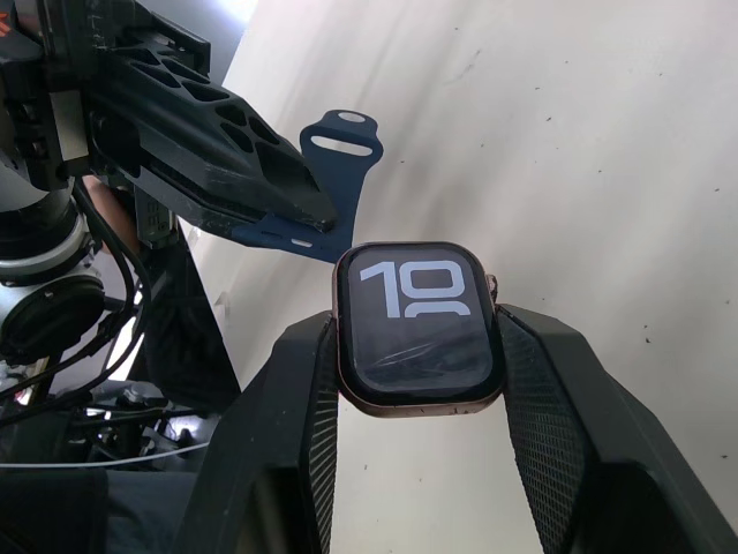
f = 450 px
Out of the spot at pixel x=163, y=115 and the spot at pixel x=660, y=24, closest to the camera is the spot at pixel x=163, y=115.
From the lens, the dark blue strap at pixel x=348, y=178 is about 126 millimeters away.
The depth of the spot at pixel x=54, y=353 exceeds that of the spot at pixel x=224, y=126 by 201 millimeters.
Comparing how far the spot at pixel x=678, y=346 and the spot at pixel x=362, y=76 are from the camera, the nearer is the spot at pixel x=678, y=346.
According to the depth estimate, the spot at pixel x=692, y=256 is 117 millimeters from the camera.
